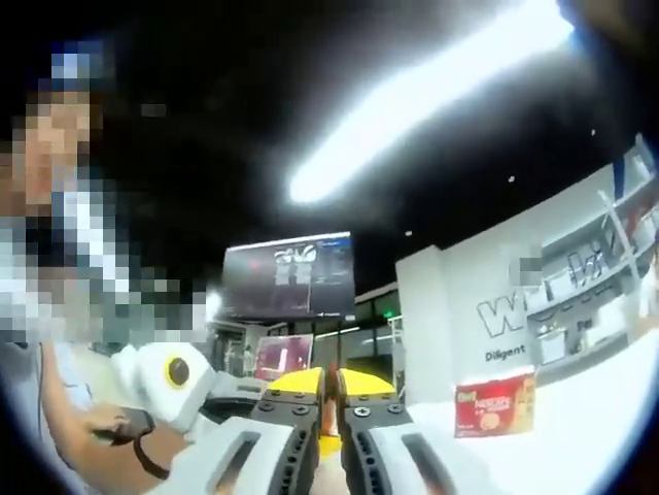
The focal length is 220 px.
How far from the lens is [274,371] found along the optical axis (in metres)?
0.757

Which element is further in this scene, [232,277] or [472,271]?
[472,271]

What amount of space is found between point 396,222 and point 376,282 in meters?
1.495

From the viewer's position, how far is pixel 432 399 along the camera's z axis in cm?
210.2

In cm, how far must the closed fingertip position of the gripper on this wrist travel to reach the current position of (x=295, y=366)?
67.2

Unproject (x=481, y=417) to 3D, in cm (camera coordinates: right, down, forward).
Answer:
(40.4, 40.9, 37.2)

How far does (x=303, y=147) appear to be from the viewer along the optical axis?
173.5 cm

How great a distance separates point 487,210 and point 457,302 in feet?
4.145

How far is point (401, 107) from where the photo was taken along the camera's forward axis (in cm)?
118.3

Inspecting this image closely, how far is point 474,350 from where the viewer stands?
213.5 cm

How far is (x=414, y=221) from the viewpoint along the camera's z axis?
253.6 cm

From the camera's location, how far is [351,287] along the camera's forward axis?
0.772 m

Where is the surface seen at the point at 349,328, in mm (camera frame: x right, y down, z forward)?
(371, 1309, 4381)

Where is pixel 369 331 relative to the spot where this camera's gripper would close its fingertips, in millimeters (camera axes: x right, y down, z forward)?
(702, 1206, 3850)

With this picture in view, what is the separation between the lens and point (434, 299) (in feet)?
8.571

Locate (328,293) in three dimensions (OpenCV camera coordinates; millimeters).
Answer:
(-10, 101, 781)

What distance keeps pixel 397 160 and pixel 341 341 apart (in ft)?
12.113

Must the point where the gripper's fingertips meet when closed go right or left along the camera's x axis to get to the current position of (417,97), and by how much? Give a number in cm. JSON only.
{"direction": "right", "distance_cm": 58.5}

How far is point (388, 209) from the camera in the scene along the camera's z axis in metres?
2.428

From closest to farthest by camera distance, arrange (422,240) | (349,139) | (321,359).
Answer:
(349,139), (422,240), (321,359)

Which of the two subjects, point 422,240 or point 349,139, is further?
point 422,240

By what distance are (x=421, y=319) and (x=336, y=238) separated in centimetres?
228.7

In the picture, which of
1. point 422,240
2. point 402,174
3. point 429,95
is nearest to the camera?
point 429,95

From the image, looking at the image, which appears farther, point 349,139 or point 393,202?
point 393,202

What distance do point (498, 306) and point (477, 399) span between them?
2.336 meters

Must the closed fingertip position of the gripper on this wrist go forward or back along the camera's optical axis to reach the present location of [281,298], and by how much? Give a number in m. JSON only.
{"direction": "forward", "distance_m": 0.687}

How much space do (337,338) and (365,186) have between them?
11.084 ft
